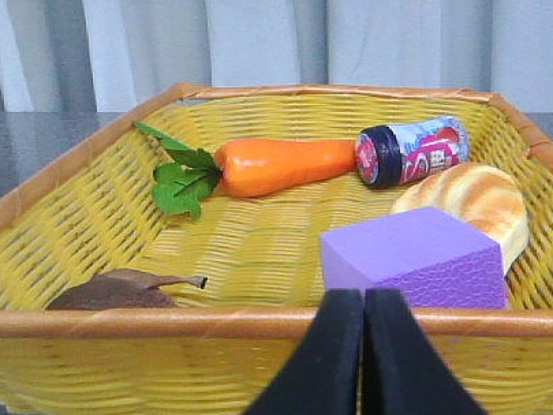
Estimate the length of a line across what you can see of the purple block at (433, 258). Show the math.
Actual size ≈ 7.7 cm
Endpoints: (321, 258), (501, 258)
Size in pixels = 501 − 321 = 180 px
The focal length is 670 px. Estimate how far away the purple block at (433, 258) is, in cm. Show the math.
Depth = focal length × actual size / size in pixels = 670 × 7.7 / 180 = 28.7 cm
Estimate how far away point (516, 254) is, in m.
0.356
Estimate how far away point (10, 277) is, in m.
0.284
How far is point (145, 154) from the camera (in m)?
0.447
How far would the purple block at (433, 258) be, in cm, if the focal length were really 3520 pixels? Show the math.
Depth = focal length × actual size / size in pixels = 3520 × 7.7 / 180 = 150.6 cm
